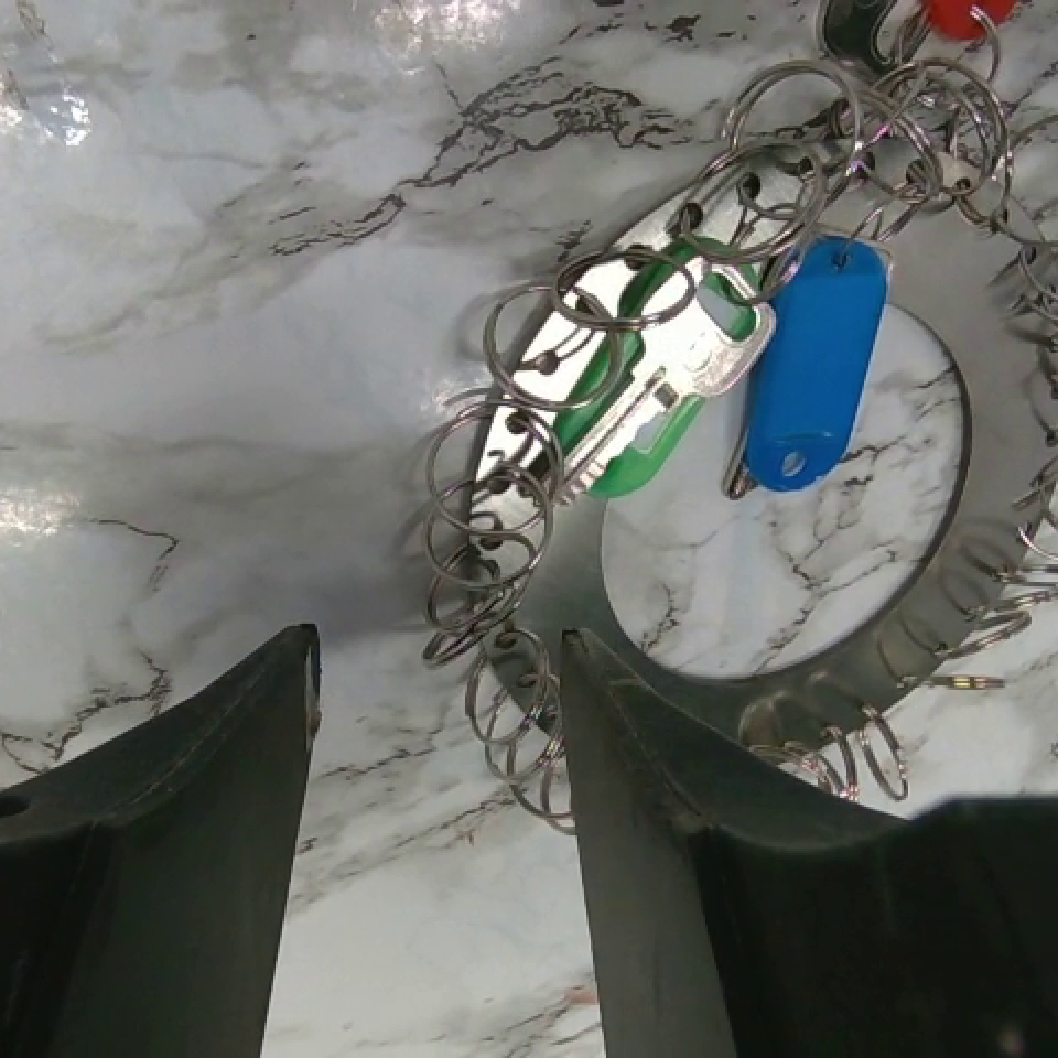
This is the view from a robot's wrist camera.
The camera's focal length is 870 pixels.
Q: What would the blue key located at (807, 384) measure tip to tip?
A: 48 millimeters
